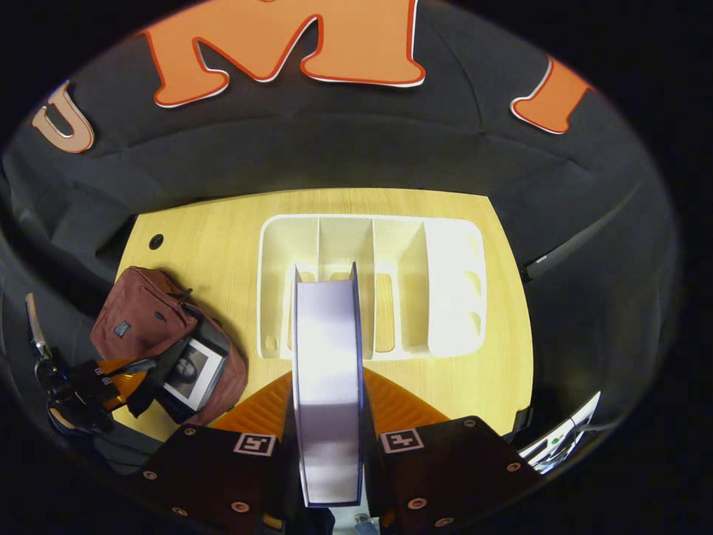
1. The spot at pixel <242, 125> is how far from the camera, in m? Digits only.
0.282
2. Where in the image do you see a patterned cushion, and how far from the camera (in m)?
Not found
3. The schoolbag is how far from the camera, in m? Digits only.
0.319
